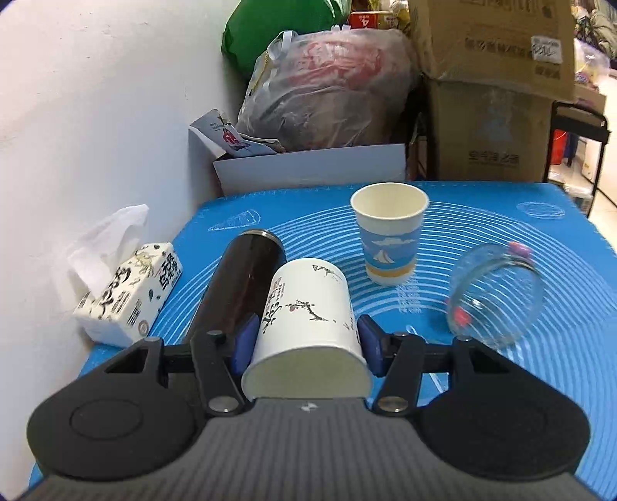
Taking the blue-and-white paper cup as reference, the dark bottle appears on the left side in the photo.
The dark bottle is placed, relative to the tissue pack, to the right in this shot.
